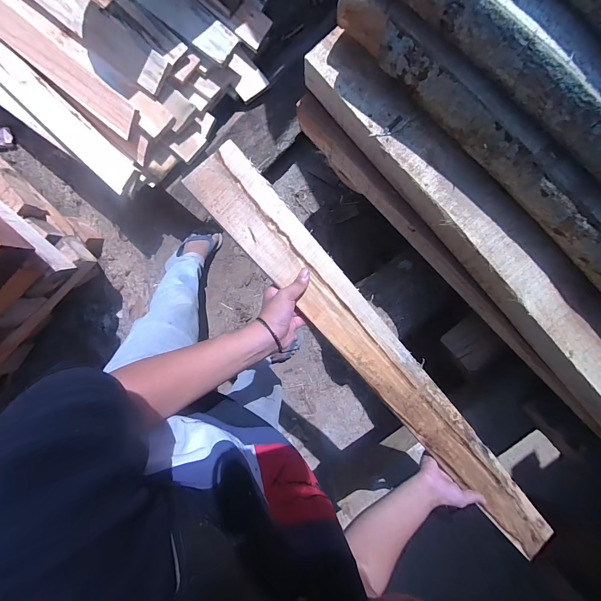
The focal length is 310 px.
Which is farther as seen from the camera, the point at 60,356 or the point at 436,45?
the point at 60,356

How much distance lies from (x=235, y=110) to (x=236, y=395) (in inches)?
34.57

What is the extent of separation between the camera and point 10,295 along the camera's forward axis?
0.81 metres

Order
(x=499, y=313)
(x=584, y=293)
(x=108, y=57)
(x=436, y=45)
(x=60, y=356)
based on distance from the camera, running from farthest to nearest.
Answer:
1. (x=60, y=356)
2. (x=108, y=57)
3. (x=499, y=313)
4. (x=584, y=293)
5. (x=436, y=45)

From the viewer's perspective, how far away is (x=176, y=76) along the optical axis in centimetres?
88.8

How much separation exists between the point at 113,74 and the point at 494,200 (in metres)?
1.03

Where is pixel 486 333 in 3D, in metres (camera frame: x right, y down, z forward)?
(0.491, 0.088, 0.832)

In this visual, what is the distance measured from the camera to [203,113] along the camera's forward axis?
959 millimetres

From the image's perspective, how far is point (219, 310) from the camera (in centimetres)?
132.2

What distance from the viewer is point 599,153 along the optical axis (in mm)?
432

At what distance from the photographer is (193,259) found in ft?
3.66

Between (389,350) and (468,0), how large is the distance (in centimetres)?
49.7

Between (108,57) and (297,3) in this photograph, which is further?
(297,3)

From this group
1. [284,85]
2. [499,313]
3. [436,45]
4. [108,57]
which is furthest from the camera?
[284,85]

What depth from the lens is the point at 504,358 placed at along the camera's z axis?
883 mm

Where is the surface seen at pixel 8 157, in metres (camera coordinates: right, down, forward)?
(-1.073, -0.524, 1.157)

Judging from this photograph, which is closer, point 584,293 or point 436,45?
point 436,45

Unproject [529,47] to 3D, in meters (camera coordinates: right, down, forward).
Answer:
(0.293, -0.323, 0.402)

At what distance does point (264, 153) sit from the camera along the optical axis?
1102 millimetres

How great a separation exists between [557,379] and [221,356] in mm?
727

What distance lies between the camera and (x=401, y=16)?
48.4cm

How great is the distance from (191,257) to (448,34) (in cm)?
92.2

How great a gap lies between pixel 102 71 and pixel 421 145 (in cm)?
91.1
